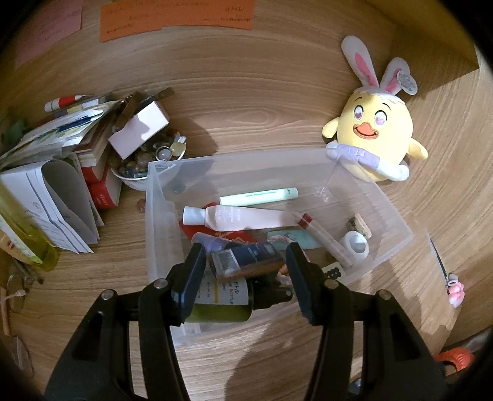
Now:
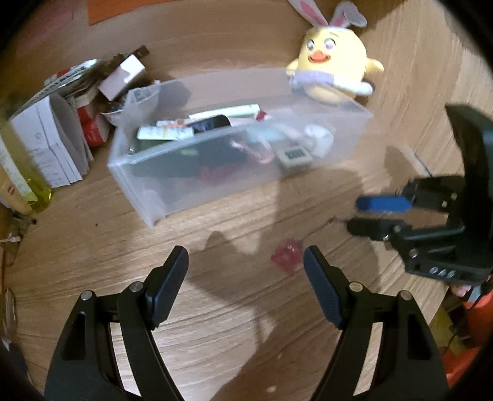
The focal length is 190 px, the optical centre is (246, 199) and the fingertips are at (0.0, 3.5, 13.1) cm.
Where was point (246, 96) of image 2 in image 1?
[285, 175]
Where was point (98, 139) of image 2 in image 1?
[108, 202]
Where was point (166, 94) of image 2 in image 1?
[192, 167]
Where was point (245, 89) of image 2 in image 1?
[284, 167]
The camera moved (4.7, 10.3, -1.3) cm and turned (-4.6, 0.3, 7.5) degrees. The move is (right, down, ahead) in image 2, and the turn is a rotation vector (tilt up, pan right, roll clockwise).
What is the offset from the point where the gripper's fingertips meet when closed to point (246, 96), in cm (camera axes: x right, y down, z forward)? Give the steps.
Match in image 1: (285, 175)
Lens distortion: too large to triangulate
Estimated depth ≈ 26.3 cm
Right of the camera ≈ 0.0 cm
Down from the camera ≈ -15.9 cm
Offset = (right, down, depth) - fingertips = (0.0, -15.9, 26.3) - (0.0, 3.5, 13.1) = (0.0, -19.4, 13.2) cm
Would the fingertips close on that exact spot? no
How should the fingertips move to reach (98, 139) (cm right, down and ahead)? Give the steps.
Match in image 1: (108, 202)
Lens distortion: too large to triangulate
Estimated depth ≈ 21.0 cm
Right of the camera ≈ -22.4 cm
Down from the camera ≈ -9.1 cm
Offset = (right, down, depth) - fingertips = (-22.4, -9.1, 21.0) - (0.0, 3.5, 13.1) = (-22.4, -12.6, 7.9) cm
Would the fingertips close on that exact spot? no
